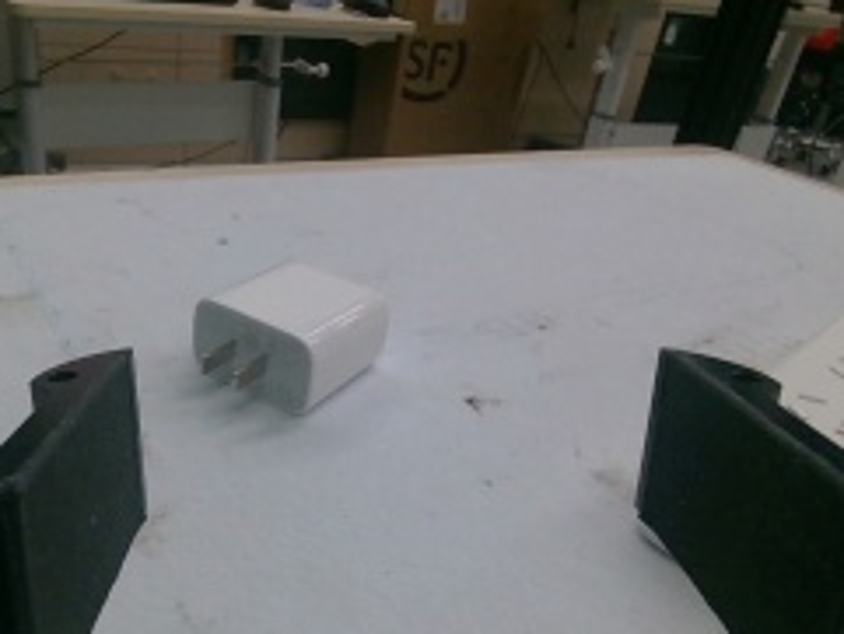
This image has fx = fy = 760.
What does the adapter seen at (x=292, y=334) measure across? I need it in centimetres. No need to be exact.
Just about 6 centimetres.

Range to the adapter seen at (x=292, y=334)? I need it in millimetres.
The camera is 229 millimetres from the adapter seen at (x=292, y=334).

